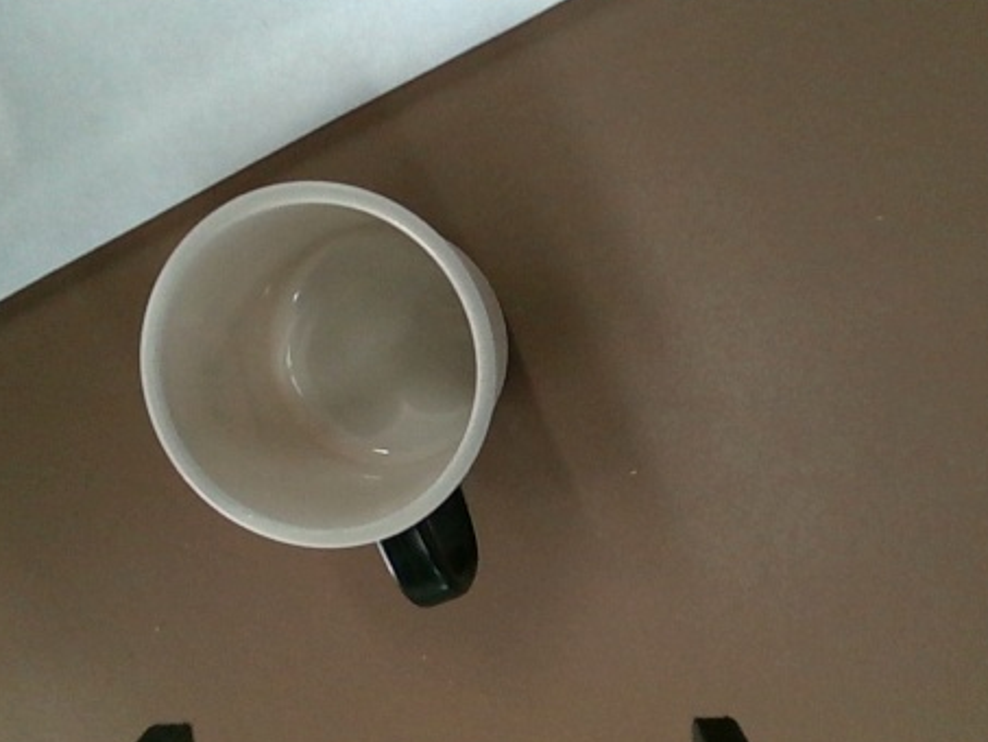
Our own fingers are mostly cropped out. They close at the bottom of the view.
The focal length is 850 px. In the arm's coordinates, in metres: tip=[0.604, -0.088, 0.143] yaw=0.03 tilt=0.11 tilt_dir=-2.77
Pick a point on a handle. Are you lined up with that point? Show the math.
Handle: pixel (432, 557)
Where the gripper would land: (510, 527)
Error right in the picture ≈ -0.017 m
Error up in the picture ≈ 0.010 m (measured in the arm's xy plane; from this camera angle, the point appears below the landing spot)
Picture right, in the arm's axes = (cos(yaw), sin(yaw)) = (cos(0.03), sin(0.03)) = (1.000, 0.030)
Picture up, in the arm's axes = (-sin(yaw), cos(yaw)) = (-0.030, 1.000)
Move = error right × picture right + error up × picture up = -0.017 × (1.000, 0.030) + 0.010 × (-0.030, 1.000) = (-0.017, 0.009) m
Target = tip + move = (0.604, -0.088) + (-0.017, 0.009) = (0.587, -0.079) m
Distance to move = √((-0.017)² + 0.009²) = 0.019 m
Lined up (within 0.02 m)? 0.019 < 0.02, so yes
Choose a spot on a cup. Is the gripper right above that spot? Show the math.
Cup: pixel (326, 343)
Where the gripper would land: (510, 527)
Error right in the picture ≈ -0.066 m
Error up in the picture ≈ 0.067 m
Picture right, in the arm's axes = (cos(yaw), sin(yaw)) = (cos(0.03), sin(0.03)) = (1.000, 0.030)
Picture up, in the arm's axes = (-sin(yaw), cos(yaw)) = (-0.030, 1.000)
Move = error right × picture right + error up × picture up = -0.066 × (1.000, 0.030) + 0.067 × (-0.030, 1.000) = (-0.068, 0.065) m
Target = tip + move = (0.604, -0.088) + (-0.068, 0.065) = (0.536, -0.023) m
Distance to move = √((-0.068)² + 0.065²) = 0.094 m
Lined up (within 0.02 m)? 0.094 ≥ 0.02, so no
